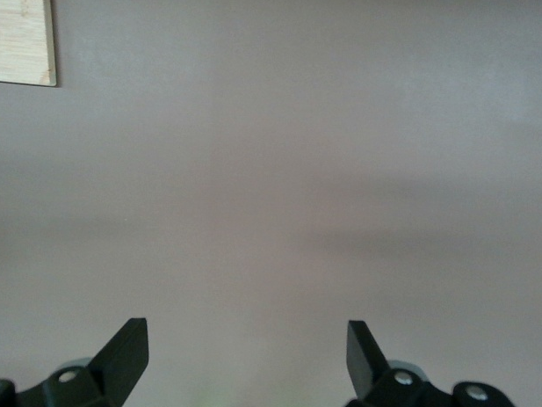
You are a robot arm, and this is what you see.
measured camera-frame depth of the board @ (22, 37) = 47.8 cm
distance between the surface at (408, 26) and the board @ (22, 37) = 55.2 cm
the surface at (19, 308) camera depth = 60.8 cm
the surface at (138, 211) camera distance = 56.2 cm
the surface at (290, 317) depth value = 61.9 cm
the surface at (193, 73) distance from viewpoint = 50.5 cm
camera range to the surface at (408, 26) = 49.1 cm
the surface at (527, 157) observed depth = 54.5 cm
